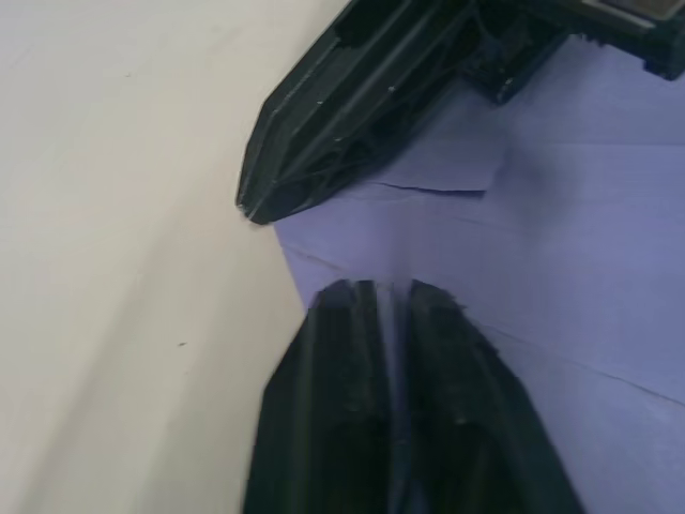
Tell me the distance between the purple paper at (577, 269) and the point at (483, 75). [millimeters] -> Around 58 millimeters.
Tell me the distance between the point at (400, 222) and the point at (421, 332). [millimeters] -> Around 40 millimeters.
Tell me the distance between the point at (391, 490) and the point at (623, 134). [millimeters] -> Around 104 millimeters.
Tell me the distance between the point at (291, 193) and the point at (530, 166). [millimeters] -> Around 61 millimeters.
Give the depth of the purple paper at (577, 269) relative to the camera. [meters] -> Around 0.092 meters.
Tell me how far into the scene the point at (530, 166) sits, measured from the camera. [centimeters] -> Around 10.5 centimeters.
